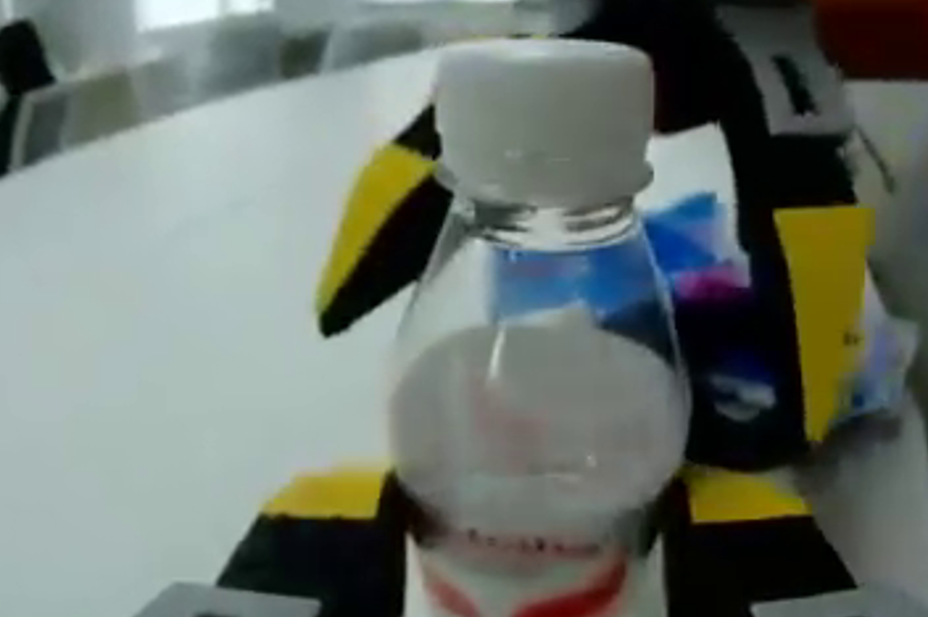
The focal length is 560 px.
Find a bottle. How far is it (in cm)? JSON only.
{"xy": [539, 402], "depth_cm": 8.1}
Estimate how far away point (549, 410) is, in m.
0.081
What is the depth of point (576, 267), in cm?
8.2
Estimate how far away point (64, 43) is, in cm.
370.3
